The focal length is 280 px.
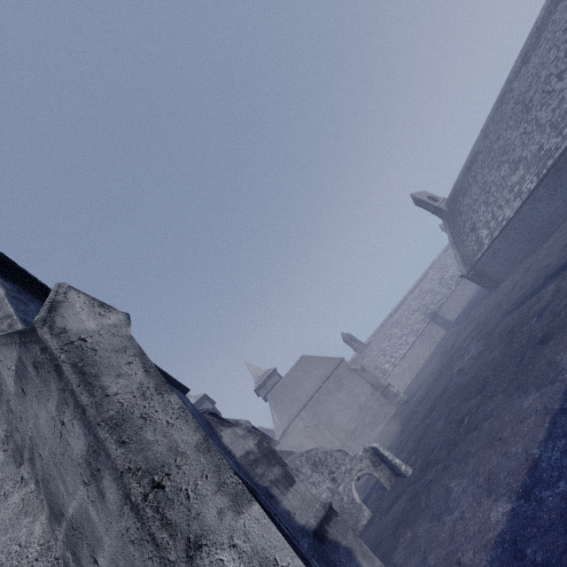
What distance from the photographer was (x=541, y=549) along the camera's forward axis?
4.36 meters

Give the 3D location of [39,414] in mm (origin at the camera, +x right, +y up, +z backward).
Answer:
(-1791, -959, -2080)

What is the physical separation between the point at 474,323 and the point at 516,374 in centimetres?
1791

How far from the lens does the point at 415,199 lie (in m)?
34.6

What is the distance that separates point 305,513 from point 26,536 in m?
7.06

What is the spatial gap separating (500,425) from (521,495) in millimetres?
3103

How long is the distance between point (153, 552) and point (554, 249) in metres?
23.6

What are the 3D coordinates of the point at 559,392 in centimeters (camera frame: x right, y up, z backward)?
(654, -259, -671)

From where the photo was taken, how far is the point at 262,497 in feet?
17.6

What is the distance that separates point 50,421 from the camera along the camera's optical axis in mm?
1956

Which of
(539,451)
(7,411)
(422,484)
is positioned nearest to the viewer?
(7,411)

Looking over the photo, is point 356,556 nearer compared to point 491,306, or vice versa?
point 356,556

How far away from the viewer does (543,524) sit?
4.63 m

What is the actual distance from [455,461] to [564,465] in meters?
4.93

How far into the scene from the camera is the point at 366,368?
30.6 metres

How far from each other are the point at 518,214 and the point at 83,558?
29.3 metres

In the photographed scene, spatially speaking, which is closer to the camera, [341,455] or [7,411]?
[7,411]

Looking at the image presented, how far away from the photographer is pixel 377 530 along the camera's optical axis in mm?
11367

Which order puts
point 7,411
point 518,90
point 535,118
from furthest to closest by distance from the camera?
1. point 518,90
2. point 535,118
3. point 7,411

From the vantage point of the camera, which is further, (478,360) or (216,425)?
(478,360)

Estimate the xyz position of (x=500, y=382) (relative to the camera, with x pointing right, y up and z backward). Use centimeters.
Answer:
(798, -362, -1040)

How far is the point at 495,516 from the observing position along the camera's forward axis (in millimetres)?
5789

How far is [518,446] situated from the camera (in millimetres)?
6723
